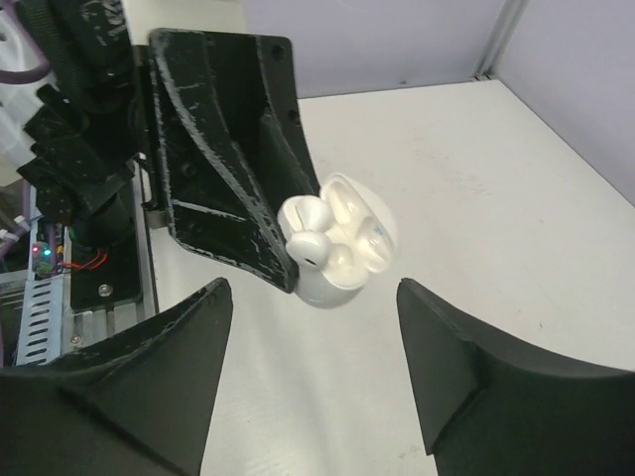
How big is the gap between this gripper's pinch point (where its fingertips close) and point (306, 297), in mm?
11

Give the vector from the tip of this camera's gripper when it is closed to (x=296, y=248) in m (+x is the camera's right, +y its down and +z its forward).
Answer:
(-0.007, -0.015, -0.001)

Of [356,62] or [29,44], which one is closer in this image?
[29,44]

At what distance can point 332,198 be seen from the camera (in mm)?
165

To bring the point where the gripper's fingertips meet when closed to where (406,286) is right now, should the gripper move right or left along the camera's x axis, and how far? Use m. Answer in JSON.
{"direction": "right", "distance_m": 0.033}

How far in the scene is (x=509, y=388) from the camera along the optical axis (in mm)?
66

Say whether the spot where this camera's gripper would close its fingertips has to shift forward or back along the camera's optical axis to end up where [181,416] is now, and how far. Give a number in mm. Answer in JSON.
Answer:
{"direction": "back", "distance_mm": 54}

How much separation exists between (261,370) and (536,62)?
75.3 centimetres

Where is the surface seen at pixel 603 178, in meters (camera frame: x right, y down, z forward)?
(0.474, -0.103, 0.635)

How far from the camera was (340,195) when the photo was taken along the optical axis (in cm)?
16.4

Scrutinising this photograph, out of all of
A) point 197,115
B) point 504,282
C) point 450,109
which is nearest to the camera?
point 197,115

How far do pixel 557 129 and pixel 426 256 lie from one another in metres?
0.443

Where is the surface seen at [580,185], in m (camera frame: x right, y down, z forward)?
(0.420, -0.088, 0.613)

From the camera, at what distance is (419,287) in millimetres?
132

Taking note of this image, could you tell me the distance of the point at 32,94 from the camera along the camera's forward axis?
0.861 feet

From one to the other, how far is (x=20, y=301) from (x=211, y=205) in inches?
13.99

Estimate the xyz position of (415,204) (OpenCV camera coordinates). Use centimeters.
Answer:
(13.6, -5.1, 54.7)

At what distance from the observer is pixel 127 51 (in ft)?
0.734

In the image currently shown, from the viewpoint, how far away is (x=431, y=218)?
0.534 meters

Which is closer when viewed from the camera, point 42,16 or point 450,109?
point 42,16

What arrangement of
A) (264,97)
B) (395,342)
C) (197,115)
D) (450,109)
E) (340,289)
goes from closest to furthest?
(340,289) < (197,115) < (264,97) < (395,342) < (450,109)

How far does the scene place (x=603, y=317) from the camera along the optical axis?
466mm

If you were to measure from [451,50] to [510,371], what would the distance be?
878mm

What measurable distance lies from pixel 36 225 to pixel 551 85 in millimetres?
856

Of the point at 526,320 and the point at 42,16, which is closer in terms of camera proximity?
the point at 42,16

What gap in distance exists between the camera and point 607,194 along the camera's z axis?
60.7cm

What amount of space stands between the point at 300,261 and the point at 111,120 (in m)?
0.212
